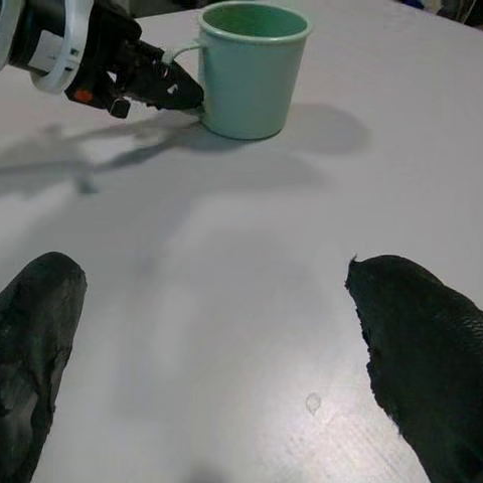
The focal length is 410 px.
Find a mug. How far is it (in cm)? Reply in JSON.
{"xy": [249, 44], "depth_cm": 28.1}
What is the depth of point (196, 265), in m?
0.239
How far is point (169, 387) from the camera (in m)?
0.189
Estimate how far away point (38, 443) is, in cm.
7.4
